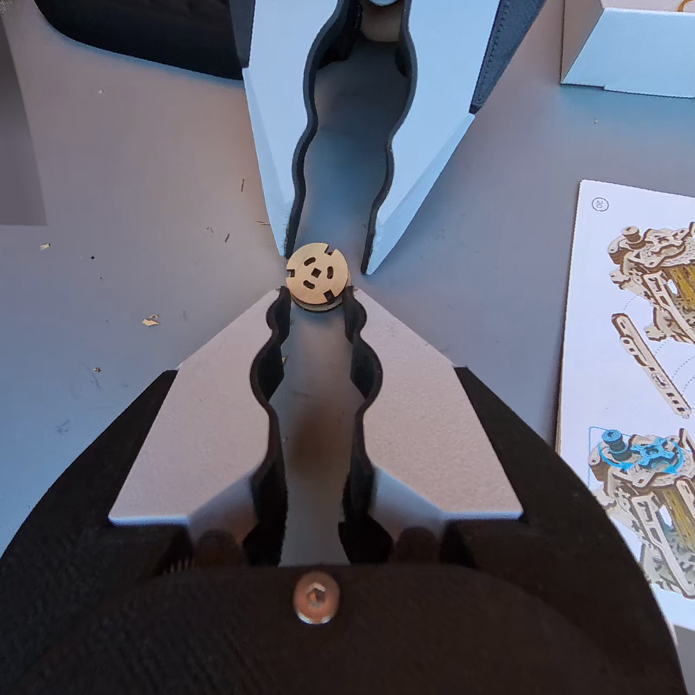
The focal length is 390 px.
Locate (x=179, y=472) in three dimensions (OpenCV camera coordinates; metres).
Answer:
(-0.031, 0.022, 0.070)

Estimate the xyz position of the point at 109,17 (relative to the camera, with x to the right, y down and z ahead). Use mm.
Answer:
(-119, -164, 177)

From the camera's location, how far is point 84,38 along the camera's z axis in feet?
0.62

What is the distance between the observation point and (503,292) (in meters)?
0.16

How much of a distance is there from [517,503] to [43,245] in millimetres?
206

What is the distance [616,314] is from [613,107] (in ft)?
0.33

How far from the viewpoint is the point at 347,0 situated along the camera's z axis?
0.374 ft

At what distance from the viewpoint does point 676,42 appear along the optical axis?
15.6 centimetres

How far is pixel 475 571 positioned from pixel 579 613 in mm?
15

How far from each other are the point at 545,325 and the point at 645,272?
0.05 meters

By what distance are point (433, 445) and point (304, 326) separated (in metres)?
0.09

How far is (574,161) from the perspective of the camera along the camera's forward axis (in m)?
0.17

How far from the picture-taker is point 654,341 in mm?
152

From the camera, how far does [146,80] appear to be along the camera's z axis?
0.19 m

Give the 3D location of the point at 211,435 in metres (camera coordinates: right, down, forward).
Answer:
(-0.027, 0.017, 0.077)

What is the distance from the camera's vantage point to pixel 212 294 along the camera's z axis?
0.16 meters

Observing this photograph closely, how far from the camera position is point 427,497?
69mm

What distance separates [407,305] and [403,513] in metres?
0.10
